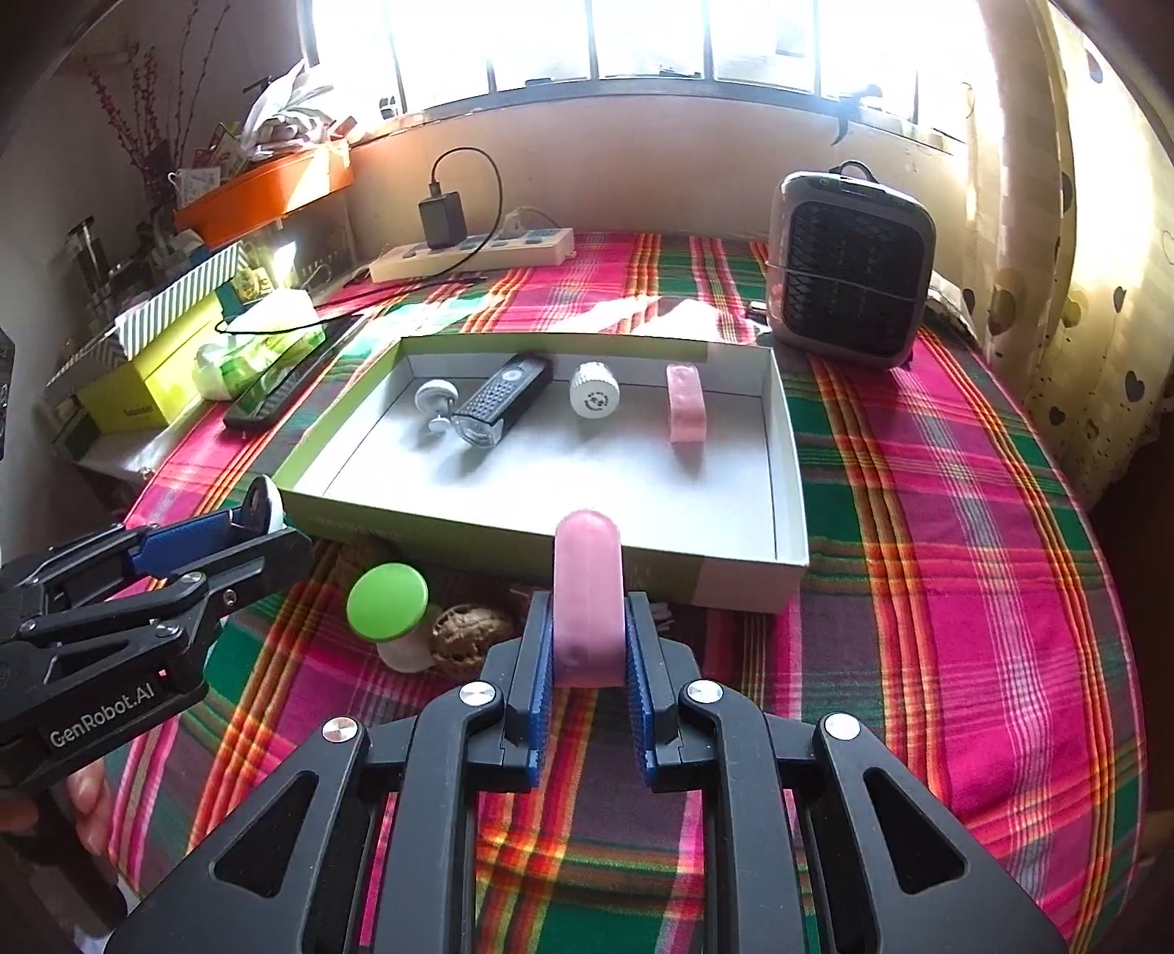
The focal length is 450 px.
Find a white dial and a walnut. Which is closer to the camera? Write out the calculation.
White dial: pixel (595, 390), depth ≈ 23.4 cm
Walnut: pixel (470, 637), depth ≈ 14.2 cm
Depths: 14.2 < 23.4
Closer to the camera: walnut
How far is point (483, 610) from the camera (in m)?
0.151
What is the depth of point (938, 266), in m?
0.396
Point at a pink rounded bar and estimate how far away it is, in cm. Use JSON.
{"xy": [589, 588], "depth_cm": 10.8}
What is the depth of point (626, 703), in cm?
14.7
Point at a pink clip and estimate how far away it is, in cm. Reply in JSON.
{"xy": [687, 404], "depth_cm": 21.8}
